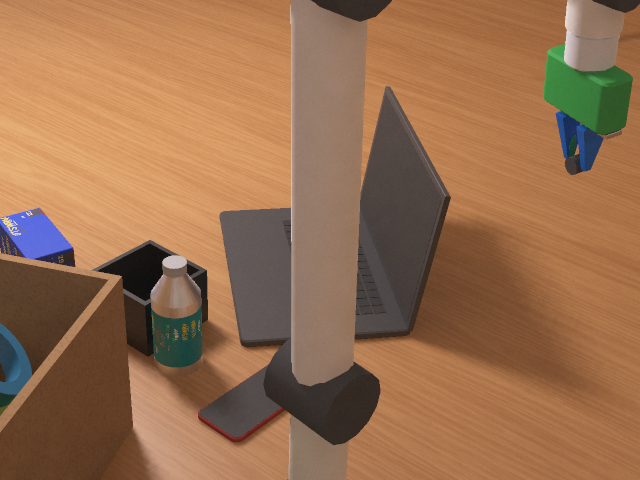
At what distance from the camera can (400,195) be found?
4.891 ft

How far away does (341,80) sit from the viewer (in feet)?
2.66

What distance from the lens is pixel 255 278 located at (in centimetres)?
151.1

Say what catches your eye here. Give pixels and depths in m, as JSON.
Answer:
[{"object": "bottle", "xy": [176, 320], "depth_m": 1.287}, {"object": "phone", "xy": [241, 409], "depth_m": 1.274}]

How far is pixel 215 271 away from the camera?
1.54m

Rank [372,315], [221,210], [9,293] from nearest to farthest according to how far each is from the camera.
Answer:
[9,293]
[372,315]
[221,210]

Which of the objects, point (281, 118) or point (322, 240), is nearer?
point (322, 240)

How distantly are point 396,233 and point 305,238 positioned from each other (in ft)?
2.01

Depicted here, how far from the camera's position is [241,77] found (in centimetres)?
216.3

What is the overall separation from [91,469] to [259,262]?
1.598 ft

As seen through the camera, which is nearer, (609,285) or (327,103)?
(327,103)

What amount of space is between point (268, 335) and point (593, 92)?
0.54 m

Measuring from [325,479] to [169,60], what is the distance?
4.506 feet

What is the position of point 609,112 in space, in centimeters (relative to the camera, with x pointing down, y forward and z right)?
(-13.7, 111.4, 31.2)

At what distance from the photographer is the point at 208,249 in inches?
62.79

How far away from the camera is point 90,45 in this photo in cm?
227.9

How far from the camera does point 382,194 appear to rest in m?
1.58

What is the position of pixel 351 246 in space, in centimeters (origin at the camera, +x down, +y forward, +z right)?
(0.6, 90.7, 2.8)
